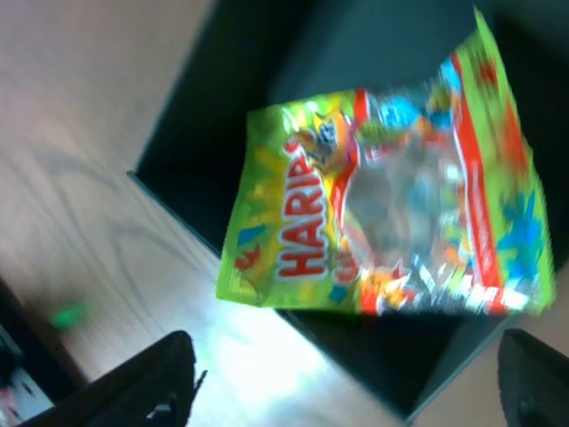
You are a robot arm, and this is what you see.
The camera sees the box seen at [293, 46] at a depth of 25.7 centimeters.
The end effector points straight at the box seen at [293, 46] after shifting 3.2 centimeters left and 6.2 centimeters up.
